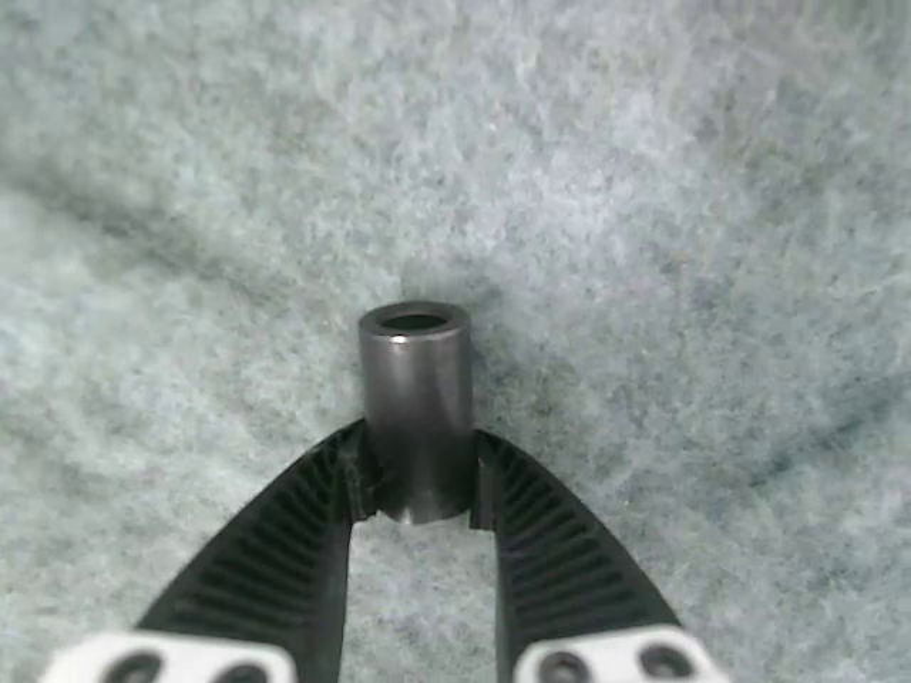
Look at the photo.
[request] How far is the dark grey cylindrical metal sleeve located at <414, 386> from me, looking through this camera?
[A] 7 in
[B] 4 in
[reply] [B] 4 in
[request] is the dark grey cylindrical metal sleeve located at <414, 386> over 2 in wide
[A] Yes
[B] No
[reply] [B] No
